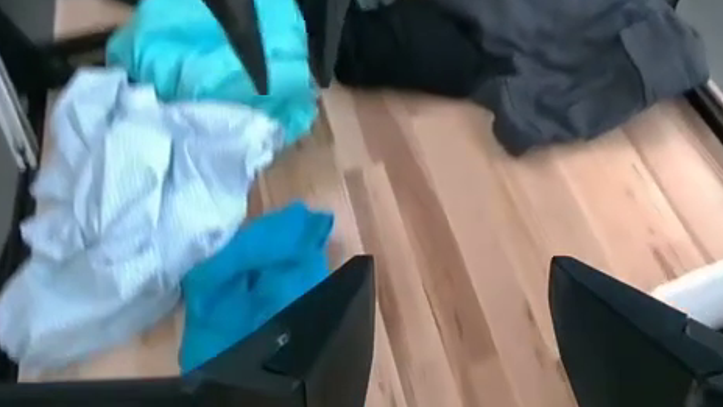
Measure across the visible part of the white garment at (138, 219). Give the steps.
Actual size ≈ 23.1 cm
Opposite edges: (99, 350), (173, 104)
Size in pixels = √((173 − 99)² + (350 − 104)²) = 257 px
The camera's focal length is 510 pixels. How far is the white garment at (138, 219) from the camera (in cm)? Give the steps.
Distance = focal length × actual size / size in pixels = 510 × 23.1 / 257 = 45.8 cm
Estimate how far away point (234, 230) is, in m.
0.485
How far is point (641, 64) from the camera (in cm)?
53.1
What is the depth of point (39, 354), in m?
0.429
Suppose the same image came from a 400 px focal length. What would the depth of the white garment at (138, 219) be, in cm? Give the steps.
Distance = focal length × actual size / size in pixels = 400 × 23.1 / 257 = 36.0 cm
